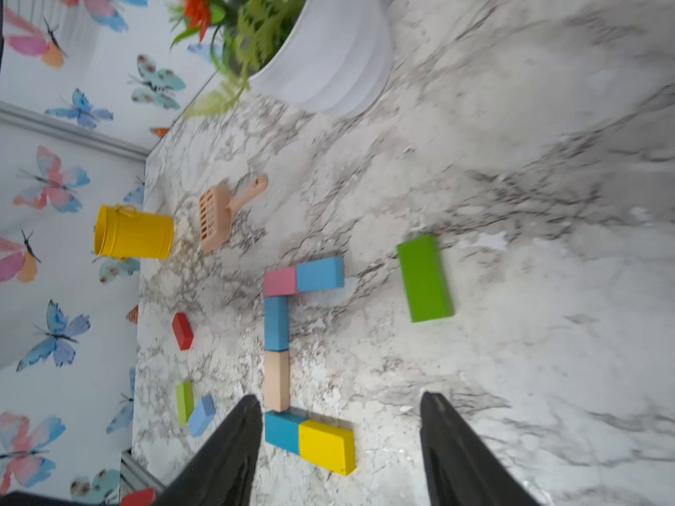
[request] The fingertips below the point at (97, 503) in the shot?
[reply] No.
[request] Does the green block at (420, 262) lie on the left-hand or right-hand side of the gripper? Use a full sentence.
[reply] Horizontally, the green block at (420, 262) is offset from the gripper to the right.
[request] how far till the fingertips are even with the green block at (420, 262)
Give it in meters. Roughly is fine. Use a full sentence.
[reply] Counting only the direction the gripper points, the green block at (420, 262) is ahead of the jaw tips by 0.13 meters.
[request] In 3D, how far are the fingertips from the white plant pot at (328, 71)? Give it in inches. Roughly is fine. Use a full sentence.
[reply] The straight-line distance between the gripper tips and the white plant pot at (328, 71) is 9 inches.
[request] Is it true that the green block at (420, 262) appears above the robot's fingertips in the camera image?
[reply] Yes.
